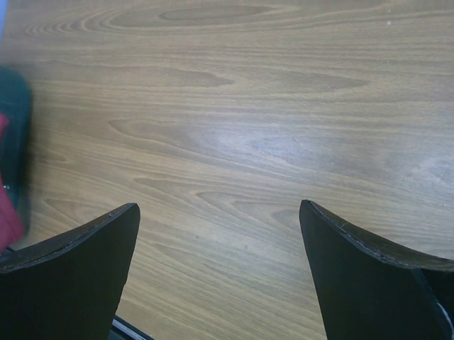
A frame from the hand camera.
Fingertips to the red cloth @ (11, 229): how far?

about 44.3 centimetres

